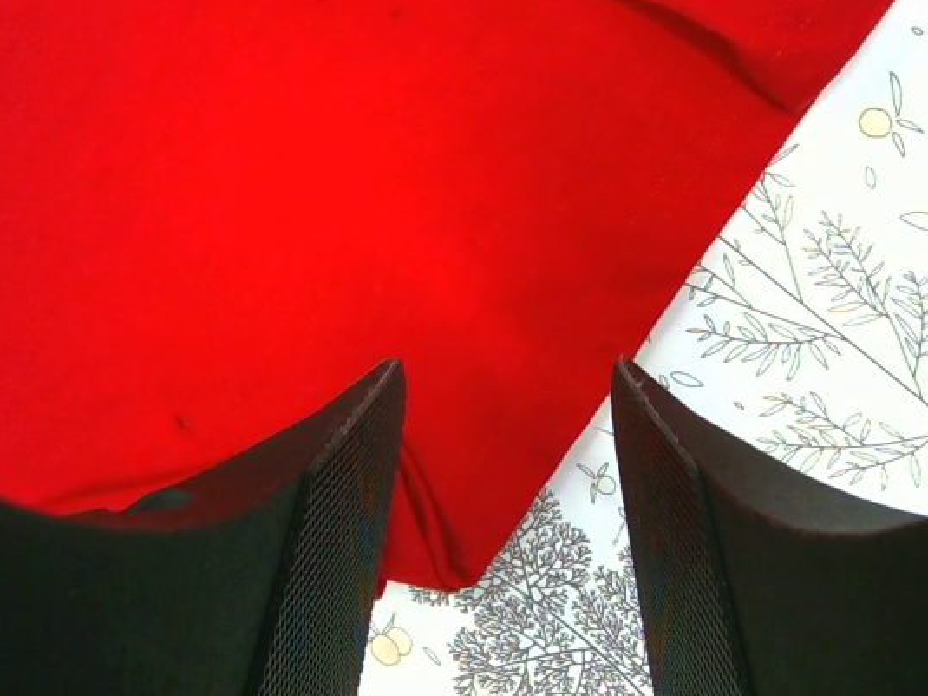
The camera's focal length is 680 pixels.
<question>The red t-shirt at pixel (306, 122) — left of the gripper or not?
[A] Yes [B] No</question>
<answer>[A] Yes</answer>
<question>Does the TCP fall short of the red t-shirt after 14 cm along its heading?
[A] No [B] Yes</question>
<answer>[A] No</answer>
